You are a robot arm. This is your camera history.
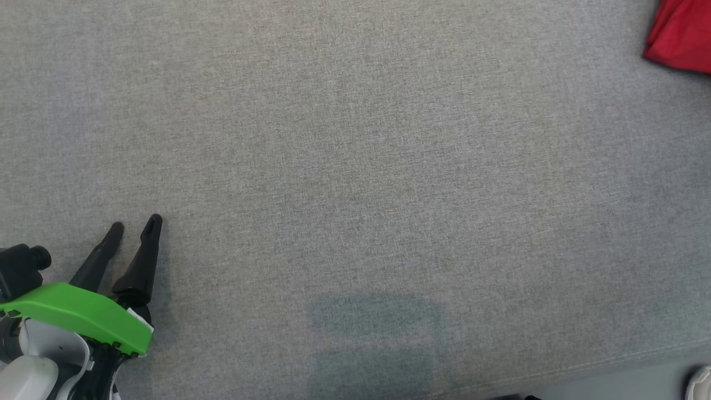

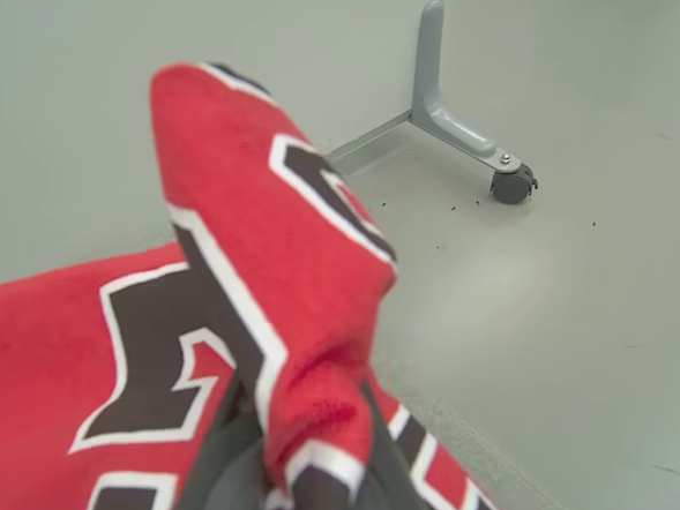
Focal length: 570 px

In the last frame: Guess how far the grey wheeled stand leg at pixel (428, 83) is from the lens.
About 93.5 cm.
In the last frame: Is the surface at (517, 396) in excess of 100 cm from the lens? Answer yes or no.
No.
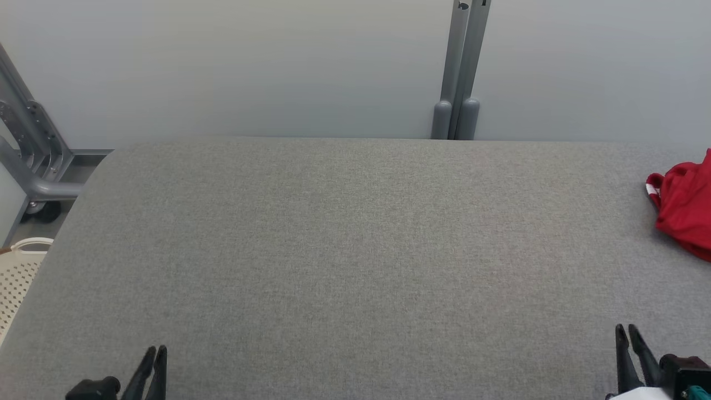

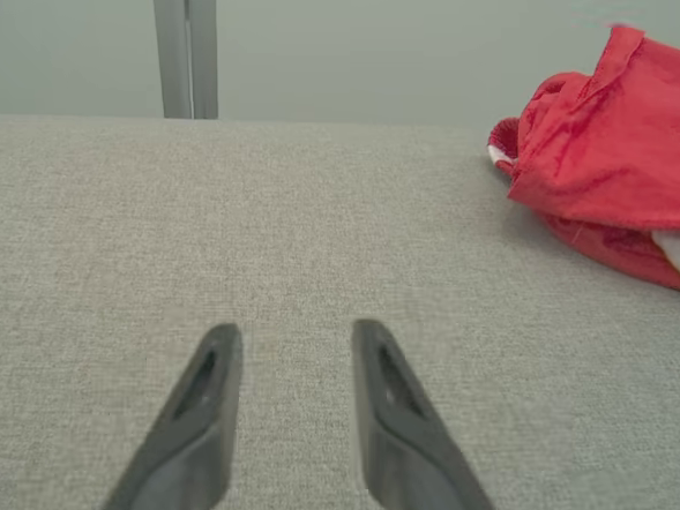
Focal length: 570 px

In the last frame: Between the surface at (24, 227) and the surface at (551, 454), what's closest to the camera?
The surface at (551, 454) is closer to the camera.
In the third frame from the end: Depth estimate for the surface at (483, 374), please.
Somewhere near 65.3 cm.
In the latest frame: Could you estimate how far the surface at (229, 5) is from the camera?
70.3 cm from the camera.
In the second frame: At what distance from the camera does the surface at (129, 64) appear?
I'd say 58.9 cm.
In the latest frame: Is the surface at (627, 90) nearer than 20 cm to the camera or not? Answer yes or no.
No.
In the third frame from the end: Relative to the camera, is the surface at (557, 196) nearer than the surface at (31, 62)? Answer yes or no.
No.
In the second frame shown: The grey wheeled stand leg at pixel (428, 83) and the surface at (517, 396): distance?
~52.1 cm
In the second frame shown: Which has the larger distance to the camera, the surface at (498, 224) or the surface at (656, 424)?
Farther: the surface at (498, 224)
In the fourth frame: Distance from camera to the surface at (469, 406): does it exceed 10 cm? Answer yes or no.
Yes.
